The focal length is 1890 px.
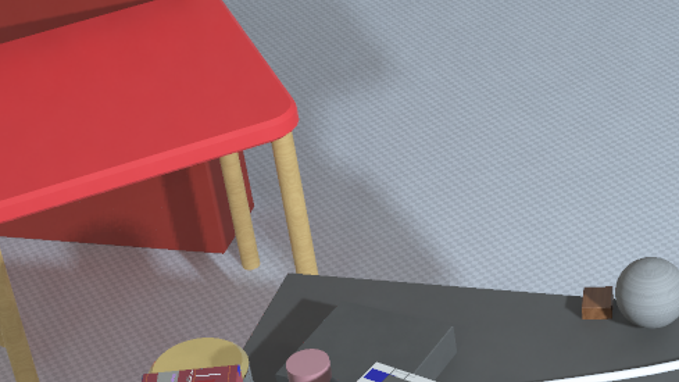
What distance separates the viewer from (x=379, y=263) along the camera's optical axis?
2.829 m

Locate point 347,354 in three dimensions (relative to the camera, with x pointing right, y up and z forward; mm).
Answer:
(7, -129, 1484)

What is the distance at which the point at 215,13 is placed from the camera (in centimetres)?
257.1

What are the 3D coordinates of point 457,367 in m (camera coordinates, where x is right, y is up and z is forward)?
(0.093, -0.140, 1.495)

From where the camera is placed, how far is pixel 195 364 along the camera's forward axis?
1364 millimetres

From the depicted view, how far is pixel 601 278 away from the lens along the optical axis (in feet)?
8.906

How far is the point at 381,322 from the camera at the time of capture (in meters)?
1.513

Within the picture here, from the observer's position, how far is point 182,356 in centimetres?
137.4

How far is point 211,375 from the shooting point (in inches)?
46.84

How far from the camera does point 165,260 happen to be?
291.9cm

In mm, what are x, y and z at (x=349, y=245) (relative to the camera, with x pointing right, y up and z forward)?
(15, -82, 2881)

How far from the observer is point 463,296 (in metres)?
1.575
